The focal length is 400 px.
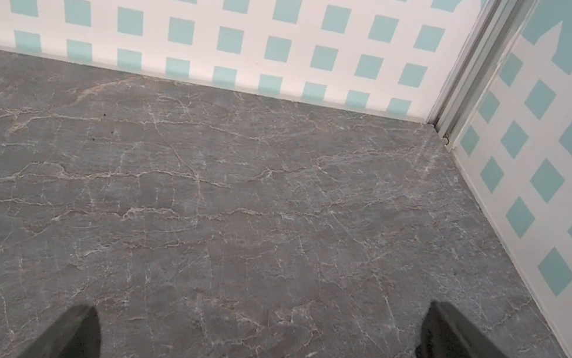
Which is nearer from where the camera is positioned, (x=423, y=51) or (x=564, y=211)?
(x=564, y=211)

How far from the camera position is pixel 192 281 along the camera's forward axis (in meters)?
0.29

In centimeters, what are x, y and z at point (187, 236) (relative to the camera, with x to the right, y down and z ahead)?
(-7.6, 3.9, 30.9)

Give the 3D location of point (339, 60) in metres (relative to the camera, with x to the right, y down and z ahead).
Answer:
(0.069, -0.147, 0.505)

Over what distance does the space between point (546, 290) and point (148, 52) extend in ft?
1.59

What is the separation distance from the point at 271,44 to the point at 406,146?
201mm

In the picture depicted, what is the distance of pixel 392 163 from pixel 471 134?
143 mm

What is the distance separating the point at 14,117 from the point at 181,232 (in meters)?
0.19

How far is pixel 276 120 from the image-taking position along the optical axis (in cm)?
44.1

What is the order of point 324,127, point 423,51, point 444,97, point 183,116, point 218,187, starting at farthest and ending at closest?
point 444,97, point 423,51, point 324,127, point 183,116, point 218,187

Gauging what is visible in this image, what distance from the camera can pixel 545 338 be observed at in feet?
1.09

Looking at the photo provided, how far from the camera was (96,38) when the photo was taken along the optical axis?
45.7 cm

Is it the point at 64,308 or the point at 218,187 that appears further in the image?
the point at 218,187

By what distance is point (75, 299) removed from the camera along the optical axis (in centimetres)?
25.6

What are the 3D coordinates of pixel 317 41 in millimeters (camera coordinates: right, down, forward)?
(40, -165, 487)

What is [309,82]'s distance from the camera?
20.52 inches

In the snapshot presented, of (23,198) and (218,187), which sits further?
(218,187)

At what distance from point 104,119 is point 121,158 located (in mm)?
56

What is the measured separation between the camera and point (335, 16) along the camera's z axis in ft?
1.54

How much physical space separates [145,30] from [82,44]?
83 mm

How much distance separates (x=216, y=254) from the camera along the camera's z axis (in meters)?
0.30

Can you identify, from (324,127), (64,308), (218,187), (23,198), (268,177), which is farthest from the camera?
(324,127)

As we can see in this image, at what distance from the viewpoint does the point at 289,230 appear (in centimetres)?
33.8
